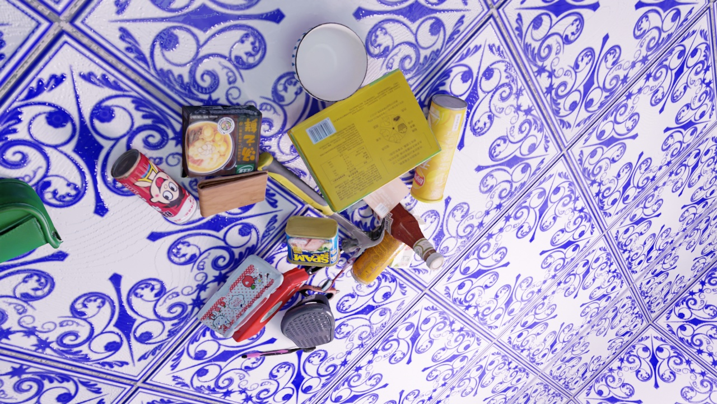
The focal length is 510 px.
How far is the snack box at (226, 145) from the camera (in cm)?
80.9
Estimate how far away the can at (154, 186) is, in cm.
79.0
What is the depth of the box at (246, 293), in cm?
99.5
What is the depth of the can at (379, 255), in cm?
110.9
